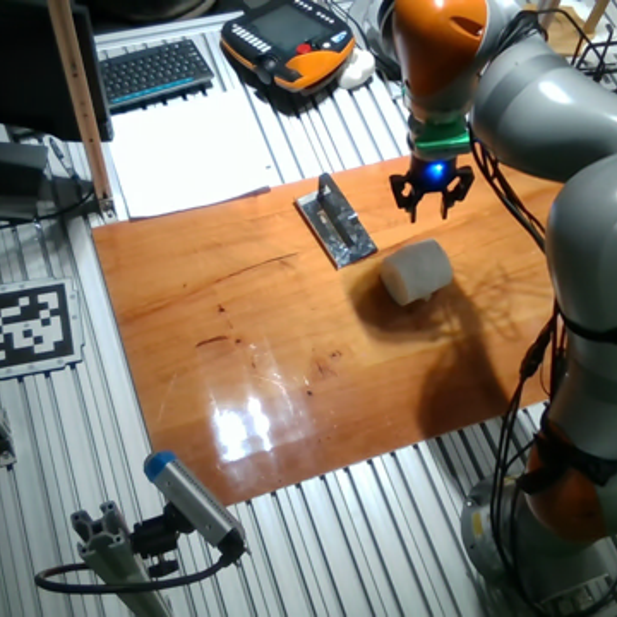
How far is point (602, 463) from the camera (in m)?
0.91
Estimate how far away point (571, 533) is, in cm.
95.8
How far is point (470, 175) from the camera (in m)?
1.26
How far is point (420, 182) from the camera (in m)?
1.26
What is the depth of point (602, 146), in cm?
85.8
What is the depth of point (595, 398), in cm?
89.4
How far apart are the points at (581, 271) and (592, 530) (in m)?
0.36
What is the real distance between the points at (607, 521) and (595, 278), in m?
0.34
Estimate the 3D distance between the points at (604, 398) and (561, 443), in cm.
8.5
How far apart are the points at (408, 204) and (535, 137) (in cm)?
43.6
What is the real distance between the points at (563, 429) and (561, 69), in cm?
42.0
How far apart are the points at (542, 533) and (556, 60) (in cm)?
57.3
